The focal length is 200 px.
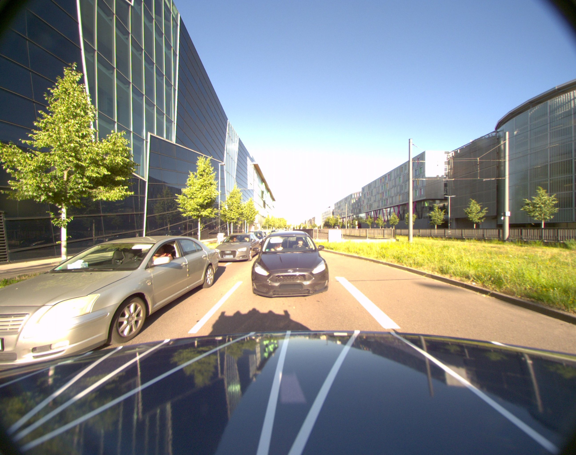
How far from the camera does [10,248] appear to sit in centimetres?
862

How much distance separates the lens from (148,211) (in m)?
16.9

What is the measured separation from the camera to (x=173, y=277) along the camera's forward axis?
398 centimetres

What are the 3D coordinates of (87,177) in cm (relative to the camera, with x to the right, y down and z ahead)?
(-652, -168, 652)

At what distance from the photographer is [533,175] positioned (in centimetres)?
3698

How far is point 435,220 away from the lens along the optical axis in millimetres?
48980

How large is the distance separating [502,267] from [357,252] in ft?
19.7

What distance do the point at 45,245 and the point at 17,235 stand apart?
45.8 inches

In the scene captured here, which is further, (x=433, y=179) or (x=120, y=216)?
(x=433, y=179)

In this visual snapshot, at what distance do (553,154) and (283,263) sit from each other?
184 ft

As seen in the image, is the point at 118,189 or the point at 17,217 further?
the point at 17,217

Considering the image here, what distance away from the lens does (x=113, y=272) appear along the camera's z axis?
417cm

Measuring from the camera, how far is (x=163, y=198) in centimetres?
1903

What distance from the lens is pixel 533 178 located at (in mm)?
36946

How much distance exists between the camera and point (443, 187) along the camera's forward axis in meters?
68.2

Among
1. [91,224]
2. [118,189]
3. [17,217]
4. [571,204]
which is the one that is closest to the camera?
[118,189]

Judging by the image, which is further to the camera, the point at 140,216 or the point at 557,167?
the point at 557,167

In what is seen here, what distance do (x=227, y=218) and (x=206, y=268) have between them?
2185 centimetres

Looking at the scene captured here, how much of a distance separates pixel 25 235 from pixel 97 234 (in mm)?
3328

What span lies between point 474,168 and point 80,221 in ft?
238

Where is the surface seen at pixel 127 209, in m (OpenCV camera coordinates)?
(-11.77, -1.50, 14.69)

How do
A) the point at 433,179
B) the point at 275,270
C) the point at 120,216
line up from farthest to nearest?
the point at 433,179 > the point at 120,216 > the point at 275,270

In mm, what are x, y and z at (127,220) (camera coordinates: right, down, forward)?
(-11730, -682, 14660)
